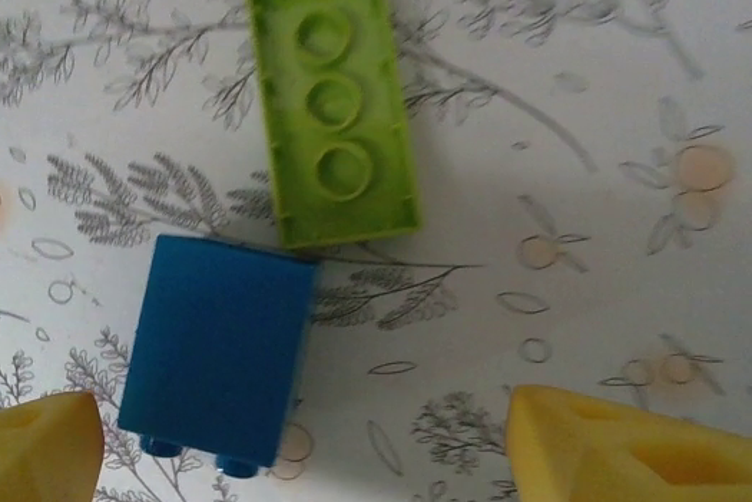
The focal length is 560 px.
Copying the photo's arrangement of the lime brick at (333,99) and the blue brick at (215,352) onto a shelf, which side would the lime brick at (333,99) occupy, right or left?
right
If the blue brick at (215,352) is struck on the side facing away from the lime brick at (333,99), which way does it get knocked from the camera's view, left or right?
right
